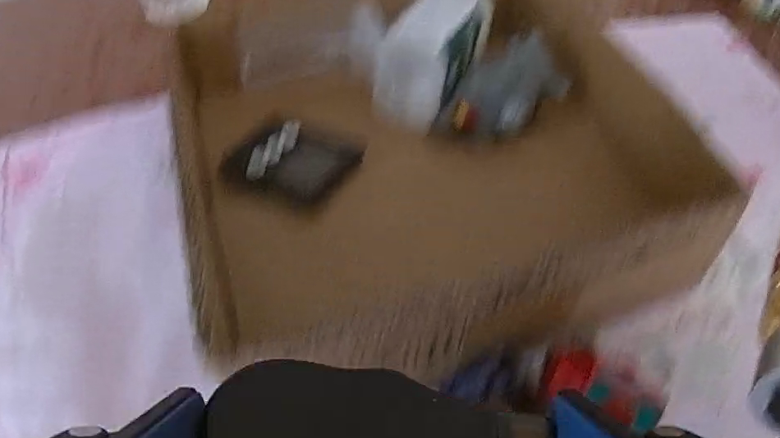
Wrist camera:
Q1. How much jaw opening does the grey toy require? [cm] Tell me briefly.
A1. Around 4.5 centimeters across.

